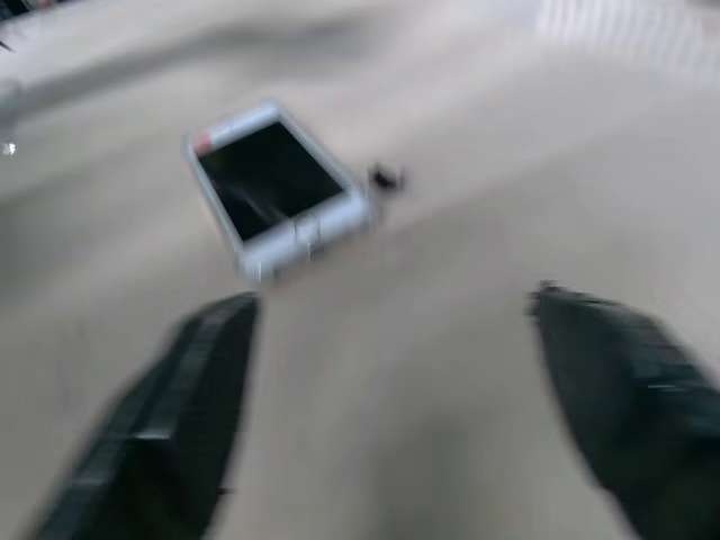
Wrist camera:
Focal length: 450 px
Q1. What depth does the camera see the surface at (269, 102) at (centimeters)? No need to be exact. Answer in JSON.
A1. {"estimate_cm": 26}

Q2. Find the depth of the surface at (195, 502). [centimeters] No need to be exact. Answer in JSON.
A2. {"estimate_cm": 7}

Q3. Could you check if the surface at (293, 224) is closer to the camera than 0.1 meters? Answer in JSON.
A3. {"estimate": false}

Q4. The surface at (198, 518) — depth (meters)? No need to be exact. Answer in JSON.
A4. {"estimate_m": 0.07}

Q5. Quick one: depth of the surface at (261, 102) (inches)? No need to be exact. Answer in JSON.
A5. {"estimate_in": 10}

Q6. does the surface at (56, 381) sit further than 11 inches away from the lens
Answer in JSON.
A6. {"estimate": false}

